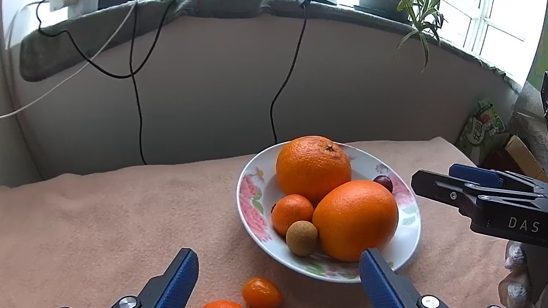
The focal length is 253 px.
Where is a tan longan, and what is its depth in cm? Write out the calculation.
Position in the image: (302, 238)
Opposite edges: (300, 220), (303, 256)
Size in pixels = sqrt((303 - 300)^2 + (256 - 220)^2) = 36 px
Physical size: about 2.7 cm
Distance from the camera = focal length * physical size / size in pixels = 253 * 2.7 / 36 = 19.0 cm
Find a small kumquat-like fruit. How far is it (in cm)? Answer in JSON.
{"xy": [261, 293], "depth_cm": 16.4}
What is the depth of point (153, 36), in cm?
28.4
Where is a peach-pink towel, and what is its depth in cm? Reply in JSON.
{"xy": [79, 232], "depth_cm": 19.0}
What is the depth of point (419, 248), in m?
0.224
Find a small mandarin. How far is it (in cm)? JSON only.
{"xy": [292, 213], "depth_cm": 19.9}
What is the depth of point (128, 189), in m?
0.240
